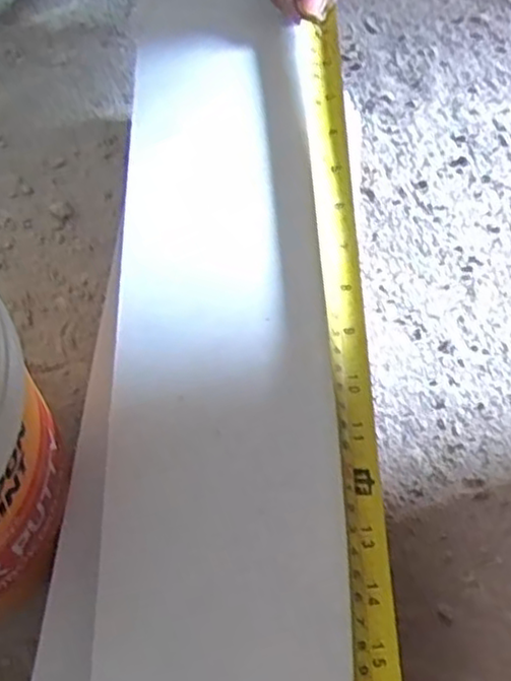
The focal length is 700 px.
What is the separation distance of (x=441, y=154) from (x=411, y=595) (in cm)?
30.5

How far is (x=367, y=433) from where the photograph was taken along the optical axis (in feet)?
1.10

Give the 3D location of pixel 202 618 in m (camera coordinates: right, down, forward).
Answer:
(-0.022, 0.120, 0.289)

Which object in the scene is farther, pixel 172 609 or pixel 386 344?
pixel 386 344

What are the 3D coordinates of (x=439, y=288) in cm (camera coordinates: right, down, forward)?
(11.6, -3.1, 46.4)

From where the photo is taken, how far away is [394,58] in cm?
56.0

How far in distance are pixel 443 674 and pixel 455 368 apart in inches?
6.97

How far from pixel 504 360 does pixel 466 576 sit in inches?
5.38

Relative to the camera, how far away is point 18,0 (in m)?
0.56

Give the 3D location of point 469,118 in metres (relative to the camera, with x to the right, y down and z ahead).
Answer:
(0.151, -0.154, 0.535)

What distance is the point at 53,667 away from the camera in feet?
1.02

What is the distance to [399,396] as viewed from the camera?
16.66 inches

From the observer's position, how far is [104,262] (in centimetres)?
46.2

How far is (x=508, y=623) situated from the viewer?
1.182ft

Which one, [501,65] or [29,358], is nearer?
[29,358]

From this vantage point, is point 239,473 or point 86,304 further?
point 86,304

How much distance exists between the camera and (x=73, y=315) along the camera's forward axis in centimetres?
44.3

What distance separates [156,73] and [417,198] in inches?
7.44

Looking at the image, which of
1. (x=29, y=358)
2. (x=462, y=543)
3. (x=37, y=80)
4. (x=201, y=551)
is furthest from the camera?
(x=37, y=80)

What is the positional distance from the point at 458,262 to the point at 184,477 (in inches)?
9.86

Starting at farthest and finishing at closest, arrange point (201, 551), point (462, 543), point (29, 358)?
1. point (29, 358)
2. point (462, 543)
3. point (201, 551)

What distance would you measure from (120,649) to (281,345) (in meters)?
0.16

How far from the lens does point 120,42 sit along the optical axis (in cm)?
56.8
